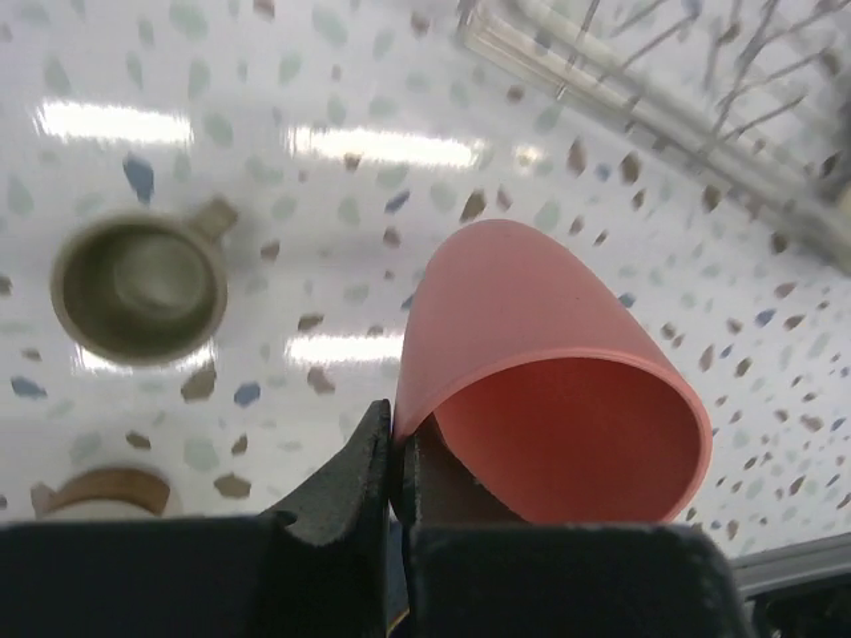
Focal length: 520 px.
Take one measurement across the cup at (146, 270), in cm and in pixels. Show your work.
Real size ≈ 6.4 cm
Opposite edges: (137, 213), (161, 363)
Size in pixels = √((161 - 137)² + (363 - 213)²) = 152 px
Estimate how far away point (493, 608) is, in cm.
3.0
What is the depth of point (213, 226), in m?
0.225
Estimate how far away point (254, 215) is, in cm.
27.1
